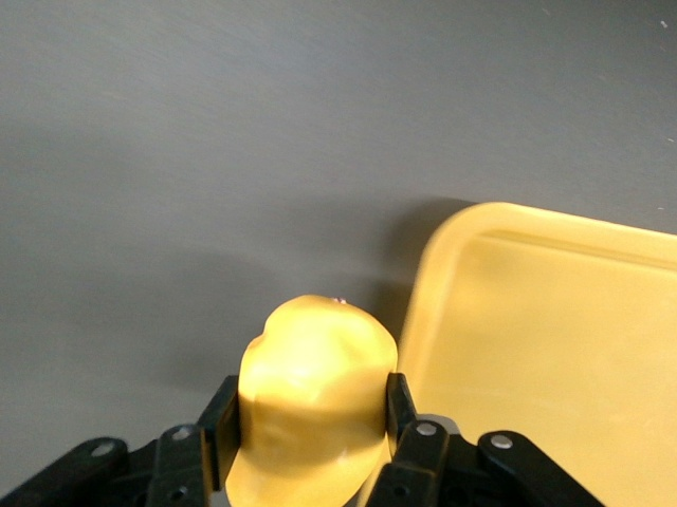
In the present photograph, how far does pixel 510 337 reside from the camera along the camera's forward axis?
0.255m

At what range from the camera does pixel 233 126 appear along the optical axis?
223 millimetres

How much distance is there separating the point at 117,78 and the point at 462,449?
9.28 inches

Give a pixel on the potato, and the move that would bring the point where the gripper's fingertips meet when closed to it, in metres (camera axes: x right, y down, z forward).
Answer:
[313, 396], offset (0.001, -0.016, -0.029)

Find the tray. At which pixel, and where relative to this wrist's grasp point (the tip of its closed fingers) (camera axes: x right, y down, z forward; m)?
(550, 349), offset (0.143, -0.004, 0.094)

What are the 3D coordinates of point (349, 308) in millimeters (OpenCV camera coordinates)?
(3, 19, 155)

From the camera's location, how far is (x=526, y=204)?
0.236 metres

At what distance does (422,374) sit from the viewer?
0.827ft

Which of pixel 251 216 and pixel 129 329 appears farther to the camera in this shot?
pixel 129 329

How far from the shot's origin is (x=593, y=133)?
225 millimetres

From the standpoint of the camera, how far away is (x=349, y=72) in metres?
0.216

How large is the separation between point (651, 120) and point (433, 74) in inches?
4.89

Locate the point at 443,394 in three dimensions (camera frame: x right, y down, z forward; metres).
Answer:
(0.066, 0.088, 0.264)

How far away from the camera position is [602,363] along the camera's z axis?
26.2cm

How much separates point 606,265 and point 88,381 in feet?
1.103

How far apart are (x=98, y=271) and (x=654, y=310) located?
1.121 feet

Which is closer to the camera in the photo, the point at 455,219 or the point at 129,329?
the point at 455,219

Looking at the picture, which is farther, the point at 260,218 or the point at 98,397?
the point at 98,397

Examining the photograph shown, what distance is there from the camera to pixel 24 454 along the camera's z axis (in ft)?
0.936
